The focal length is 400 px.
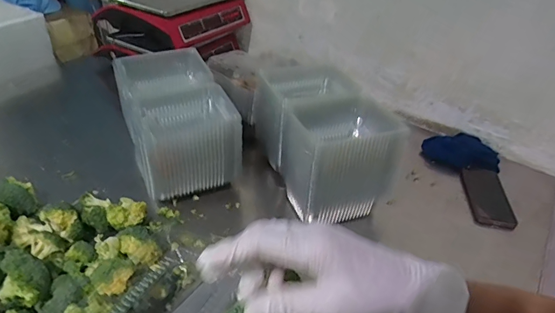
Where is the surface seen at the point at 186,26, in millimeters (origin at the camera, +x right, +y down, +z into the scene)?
(-227, -325, 1000)

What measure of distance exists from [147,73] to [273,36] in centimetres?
46.6

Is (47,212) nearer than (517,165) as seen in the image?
Yes

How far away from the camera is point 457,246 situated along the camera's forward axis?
0.728 meters

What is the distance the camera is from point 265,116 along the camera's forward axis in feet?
2.678

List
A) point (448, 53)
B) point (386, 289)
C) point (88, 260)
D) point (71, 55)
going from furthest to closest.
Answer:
point (71, 55), point (448, 53), point (88, 260), point (386, 289)

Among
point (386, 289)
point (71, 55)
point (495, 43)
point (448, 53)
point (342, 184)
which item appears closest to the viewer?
point (386, 289)

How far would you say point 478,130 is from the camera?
0.944m

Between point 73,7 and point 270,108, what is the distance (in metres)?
1.219

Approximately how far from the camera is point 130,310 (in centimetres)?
51.4

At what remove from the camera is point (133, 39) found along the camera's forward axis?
104.7 cm

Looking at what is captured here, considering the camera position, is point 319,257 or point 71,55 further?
point 71,55

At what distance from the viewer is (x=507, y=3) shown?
0.676 metres

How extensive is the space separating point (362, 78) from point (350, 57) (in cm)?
6.4

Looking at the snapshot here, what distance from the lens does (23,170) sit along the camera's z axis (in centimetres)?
80.3

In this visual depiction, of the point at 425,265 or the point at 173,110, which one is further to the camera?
the point at 173,110

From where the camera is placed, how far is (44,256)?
0.586 m

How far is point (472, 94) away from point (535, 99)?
12.0cm

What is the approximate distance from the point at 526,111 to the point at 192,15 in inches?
32.34

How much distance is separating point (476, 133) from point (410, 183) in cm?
25.7

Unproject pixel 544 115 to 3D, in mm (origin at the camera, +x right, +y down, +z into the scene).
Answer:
(582, -89, 874)

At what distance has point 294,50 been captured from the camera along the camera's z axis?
1161 mm

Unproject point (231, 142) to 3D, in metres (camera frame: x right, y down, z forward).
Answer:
(-0.083, -0.025, 0.721)
